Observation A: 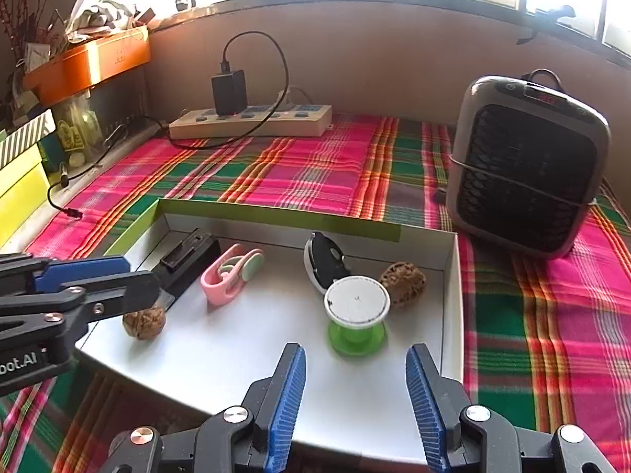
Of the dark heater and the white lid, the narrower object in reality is the white lid.
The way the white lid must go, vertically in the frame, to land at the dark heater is up.
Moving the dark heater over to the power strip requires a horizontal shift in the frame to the left.
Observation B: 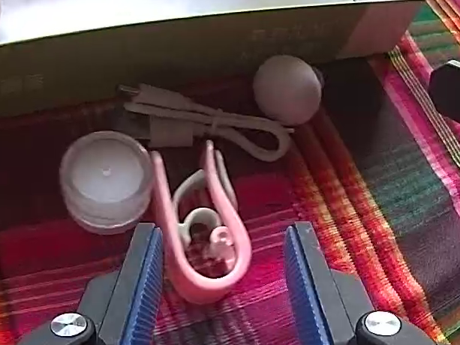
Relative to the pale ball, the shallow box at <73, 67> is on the left in the image.
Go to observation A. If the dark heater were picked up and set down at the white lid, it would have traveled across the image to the left.
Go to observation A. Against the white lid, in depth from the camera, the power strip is farther.
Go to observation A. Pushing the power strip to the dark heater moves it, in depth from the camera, closer
